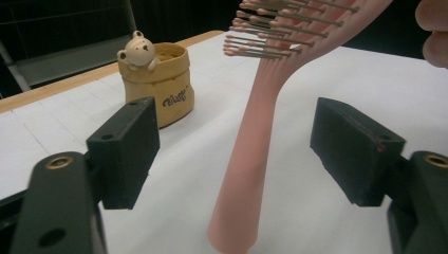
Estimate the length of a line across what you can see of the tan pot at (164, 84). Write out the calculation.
Real span ≈ 7.2 cm
Edge pixels: (126, 92), (189, 78)
Span in pixels = √((189 − 126)² + (92 − 78)²) = 65 px
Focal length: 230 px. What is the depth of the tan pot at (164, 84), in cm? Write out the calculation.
Depth = focal length × real span / span in pixels = 230 × 7.2 / 65 = 25.5 cm
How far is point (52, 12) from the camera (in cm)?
133.5
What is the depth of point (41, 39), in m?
1.339
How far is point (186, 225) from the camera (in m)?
0.175
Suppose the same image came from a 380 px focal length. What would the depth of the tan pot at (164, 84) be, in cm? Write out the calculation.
Depth = focal length × real span / span in pixels = 380 × 7.2 / 65 = 42.1 cm
